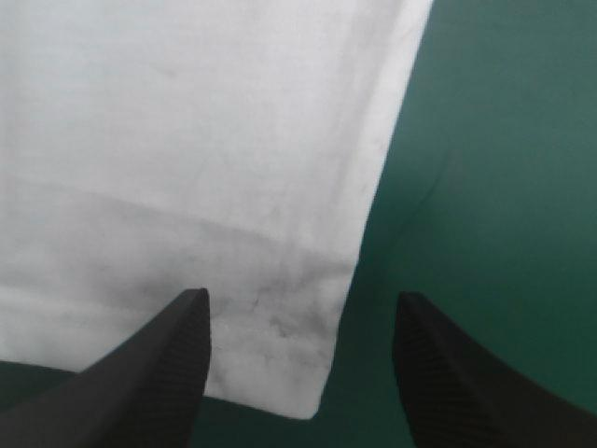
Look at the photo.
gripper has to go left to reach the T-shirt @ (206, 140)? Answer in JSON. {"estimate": true}
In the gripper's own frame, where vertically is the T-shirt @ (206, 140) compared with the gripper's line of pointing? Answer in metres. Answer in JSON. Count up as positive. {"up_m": 0.045}
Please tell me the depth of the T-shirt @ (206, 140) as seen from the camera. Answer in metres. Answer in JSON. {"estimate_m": 0.125}
